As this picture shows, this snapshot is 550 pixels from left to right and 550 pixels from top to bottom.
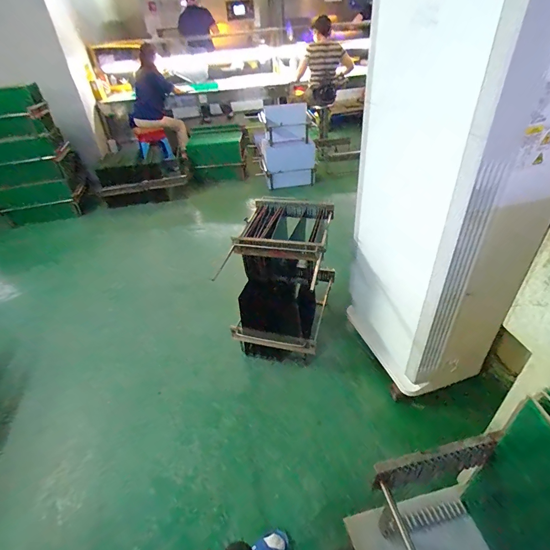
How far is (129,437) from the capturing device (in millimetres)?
1435

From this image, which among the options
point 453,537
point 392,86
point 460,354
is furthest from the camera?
point 460,354

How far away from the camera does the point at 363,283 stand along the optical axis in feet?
5.618

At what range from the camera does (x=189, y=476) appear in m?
1.358

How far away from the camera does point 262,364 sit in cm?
179.9

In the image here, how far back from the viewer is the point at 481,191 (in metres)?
0.927

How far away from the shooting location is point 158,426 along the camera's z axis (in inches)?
57.66

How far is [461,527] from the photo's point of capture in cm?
72.6

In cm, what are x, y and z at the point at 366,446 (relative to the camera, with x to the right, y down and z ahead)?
(38.7, 72.3, 141.8)

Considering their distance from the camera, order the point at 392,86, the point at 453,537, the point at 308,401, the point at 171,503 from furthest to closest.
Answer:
the point at 308,401 → the point at 171,503 → the point at 392,86 → the point at 453,537

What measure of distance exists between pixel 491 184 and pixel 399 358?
2.979 feet

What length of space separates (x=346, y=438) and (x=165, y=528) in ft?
2.615

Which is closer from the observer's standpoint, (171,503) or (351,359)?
(171,503)

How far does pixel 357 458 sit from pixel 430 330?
62.0 centimetres

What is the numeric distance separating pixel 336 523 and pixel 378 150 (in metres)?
1.380

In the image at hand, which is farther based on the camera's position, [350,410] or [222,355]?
[222,355]

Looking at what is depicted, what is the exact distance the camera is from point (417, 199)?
4.588 ft

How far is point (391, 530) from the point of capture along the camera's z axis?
70.9 centimetres

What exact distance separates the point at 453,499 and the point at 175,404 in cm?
112.4

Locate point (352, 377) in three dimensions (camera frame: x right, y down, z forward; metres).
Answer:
(0.399, 0.527, 1.726)

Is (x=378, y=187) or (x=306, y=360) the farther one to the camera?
(x=306, y=360)

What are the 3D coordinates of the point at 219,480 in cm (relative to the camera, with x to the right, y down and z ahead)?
(-22.1, 82.0, 134.0)

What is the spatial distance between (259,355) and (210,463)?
1.859 ft
